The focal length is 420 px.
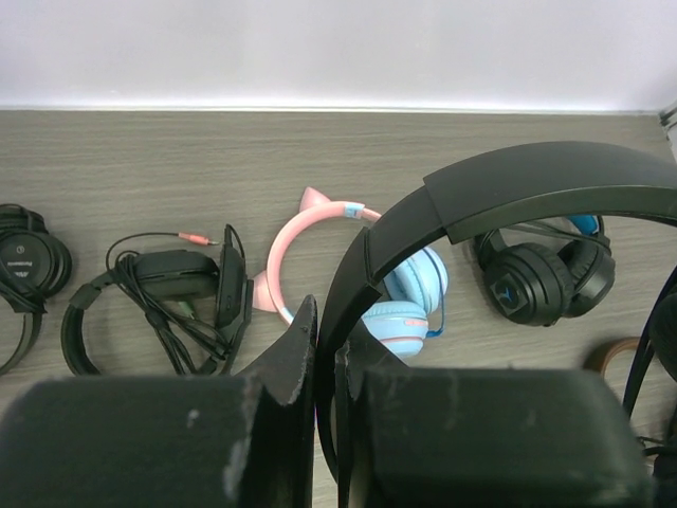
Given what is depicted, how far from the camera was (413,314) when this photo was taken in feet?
1.429

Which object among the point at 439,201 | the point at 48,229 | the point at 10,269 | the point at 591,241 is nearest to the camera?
the point at 439,201

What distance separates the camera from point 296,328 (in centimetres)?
11.6

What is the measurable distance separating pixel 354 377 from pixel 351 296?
19 mm

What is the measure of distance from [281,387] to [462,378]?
0.155ft

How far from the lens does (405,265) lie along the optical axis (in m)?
0.454

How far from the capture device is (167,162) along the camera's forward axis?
1.690 feet

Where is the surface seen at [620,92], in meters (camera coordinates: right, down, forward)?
(0.453, -0.264, 0.662)

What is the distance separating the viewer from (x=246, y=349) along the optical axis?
0.464 metres

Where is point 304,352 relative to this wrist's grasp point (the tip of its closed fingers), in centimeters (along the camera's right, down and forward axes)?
(-0.5, 0.4, -5.3)

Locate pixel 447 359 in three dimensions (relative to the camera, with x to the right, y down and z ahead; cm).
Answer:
(13.2, 12.6, 50.5)

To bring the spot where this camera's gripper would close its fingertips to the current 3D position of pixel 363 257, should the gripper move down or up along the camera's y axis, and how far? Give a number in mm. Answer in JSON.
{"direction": "up", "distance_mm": 18}

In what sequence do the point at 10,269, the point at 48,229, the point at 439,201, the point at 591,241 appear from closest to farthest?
1. the point at 439,201
2. the point at 10,269
3. the point at 48,229
4. the point at 591,241

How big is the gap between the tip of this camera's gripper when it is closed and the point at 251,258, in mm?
363

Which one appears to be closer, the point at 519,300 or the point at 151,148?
the point at 519,300

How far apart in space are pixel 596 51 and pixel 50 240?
70.9cm

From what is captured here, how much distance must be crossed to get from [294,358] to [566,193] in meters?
0.064

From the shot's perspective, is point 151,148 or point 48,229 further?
point 151,148

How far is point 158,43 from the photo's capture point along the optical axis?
0.456 metres

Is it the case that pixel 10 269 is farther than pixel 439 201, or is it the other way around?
pixel 10 269

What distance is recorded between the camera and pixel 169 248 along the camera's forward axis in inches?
18.83

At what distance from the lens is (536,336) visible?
538 mm

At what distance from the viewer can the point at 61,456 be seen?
0.030 meters

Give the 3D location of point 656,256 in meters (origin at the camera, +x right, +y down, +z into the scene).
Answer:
(0.477, 0.001, 0.618)

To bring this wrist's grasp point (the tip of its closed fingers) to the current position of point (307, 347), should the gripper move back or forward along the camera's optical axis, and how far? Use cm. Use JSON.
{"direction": "back", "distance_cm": 5.0}

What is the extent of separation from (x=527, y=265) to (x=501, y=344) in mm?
118

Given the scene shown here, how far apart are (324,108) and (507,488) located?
0.604 meters
